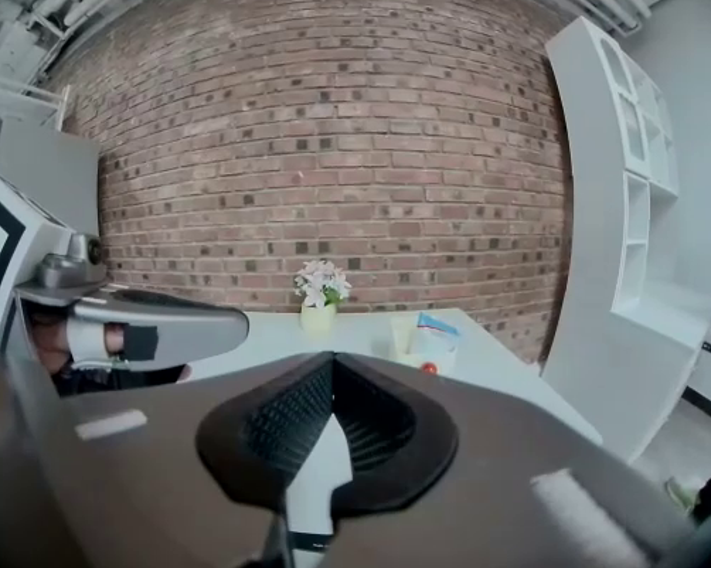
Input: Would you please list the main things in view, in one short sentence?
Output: I can see a dark gripper, a potted plant with pale flowers, a white table, a brick wall, a white shelving unit and a light container with a small red object by it.
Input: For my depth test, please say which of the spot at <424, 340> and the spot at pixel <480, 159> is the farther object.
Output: The spot at pixel <480, 159>
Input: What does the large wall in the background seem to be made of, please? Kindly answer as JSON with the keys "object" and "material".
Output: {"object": "background wall", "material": "brick"}
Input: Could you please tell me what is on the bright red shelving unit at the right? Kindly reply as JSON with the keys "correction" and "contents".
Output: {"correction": "The shelving unit at the right is white, not bright red.", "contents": "Its visible shelves look empty."}
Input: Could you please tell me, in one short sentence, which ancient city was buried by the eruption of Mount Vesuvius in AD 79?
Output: The Roman city of Pompeii was famously buried by that eruption.
